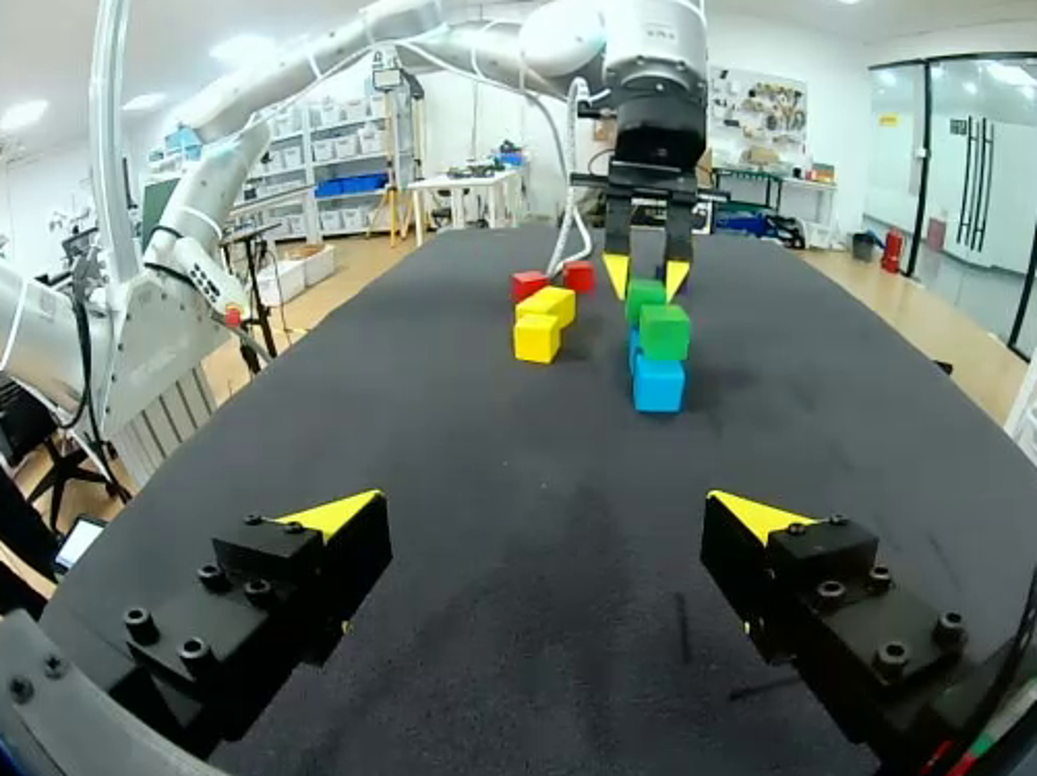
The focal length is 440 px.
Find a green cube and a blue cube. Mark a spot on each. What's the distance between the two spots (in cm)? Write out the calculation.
Green cube: at (665, 323), depth: about 28.8 cm
Blue cube: at (661, 379), depth: about 28.4 cm
Gap in the image plane: about 3.7 cm
Depth gap = 28.8 - 28.4 = 0.4 cm
Straight-line distance = sqrt(gap in the image plane^2 + depth gap^2) = sqrt(3.7^2 + 0.4^2) = 3.7 cm
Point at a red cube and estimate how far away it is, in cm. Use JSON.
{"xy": [528, 282], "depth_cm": 45.9}
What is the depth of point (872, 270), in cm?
346.9
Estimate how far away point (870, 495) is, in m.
0.204
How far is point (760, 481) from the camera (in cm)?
22.8
